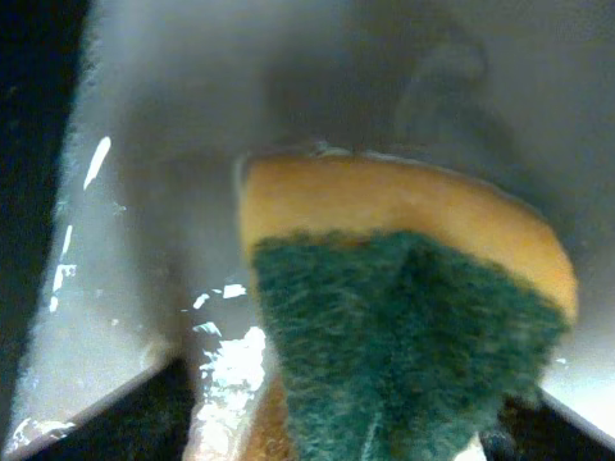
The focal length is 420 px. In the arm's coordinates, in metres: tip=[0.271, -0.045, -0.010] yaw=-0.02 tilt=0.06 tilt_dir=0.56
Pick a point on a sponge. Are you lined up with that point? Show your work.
Sponge: at (433, 256)
Where the gripper would land: (328, 378)
Gap right in the image ≈ 0.015 m
Gap up in the image ≈ 0.039 m
Image right, in the arm's axes = (cos(yaw), sin(yaw)) = (cos(-0.02), sin(-0.02)) = (1.000, -0.020)
Image up, in the arm's axes = (-sin(yaw), cos(yaw)) = (0.020, 1.000)
Move = gap right * image right + gap up * image up = 0.015 * (1.000, -0.020) + 0.039 * (0.020, 1.000) = (0.016, 0.039) m
Target = tip + move = (0.271, -0.045) + (0.016, 0.039) = (0.287, -0.006) m
Distance to move = sqrt(0.016^2 + 0.039^2) = 0.042 m
Lined up (within 0.02 m)? 0.042 >= 0.02, so no
